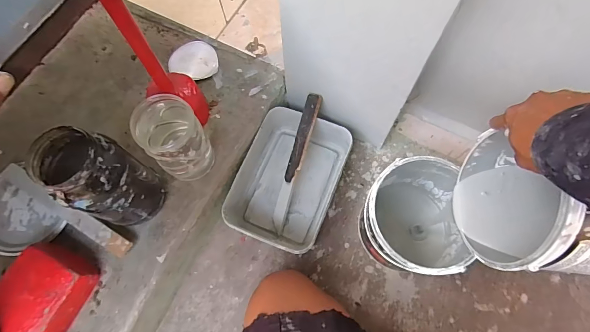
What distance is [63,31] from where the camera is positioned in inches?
13.02

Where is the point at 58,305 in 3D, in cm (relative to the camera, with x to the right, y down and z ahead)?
(-36.9, 21.8, 52.3)

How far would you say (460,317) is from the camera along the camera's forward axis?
2.107 feet

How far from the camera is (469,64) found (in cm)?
52.8

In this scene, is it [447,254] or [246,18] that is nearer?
[447,254]

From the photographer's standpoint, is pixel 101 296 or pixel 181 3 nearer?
pixel 101 296

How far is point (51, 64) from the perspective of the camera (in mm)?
780

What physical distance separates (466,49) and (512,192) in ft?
0.734

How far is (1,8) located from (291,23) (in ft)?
1.175

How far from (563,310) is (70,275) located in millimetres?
874

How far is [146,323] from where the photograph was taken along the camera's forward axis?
0.596 m

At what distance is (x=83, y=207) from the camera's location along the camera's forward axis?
1.563 feet

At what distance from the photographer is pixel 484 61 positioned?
510 mm

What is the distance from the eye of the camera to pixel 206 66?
741 mm

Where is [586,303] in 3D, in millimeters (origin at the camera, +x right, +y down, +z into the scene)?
(551, 260, 633)

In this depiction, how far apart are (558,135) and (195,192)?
552mm

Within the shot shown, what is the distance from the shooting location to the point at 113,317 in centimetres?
56.8

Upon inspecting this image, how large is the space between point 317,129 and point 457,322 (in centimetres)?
47.0

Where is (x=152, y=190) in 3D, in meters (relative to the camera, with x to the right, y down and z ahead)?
(-0.245, 0.042, 0.576)

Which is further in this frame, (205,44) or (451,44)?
(205,44)

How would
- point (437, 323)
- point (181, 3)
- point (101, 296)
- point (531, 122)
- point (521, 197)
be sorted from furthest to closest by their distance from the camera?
1. point (181, 3)
2. point (437, 323)
3. point (101, 296)
4. point (521, 197)
5. point (531, 122)

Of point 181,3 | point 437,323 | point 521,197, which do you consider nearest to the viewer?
point 521,197

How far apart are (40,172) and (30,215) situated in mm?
221
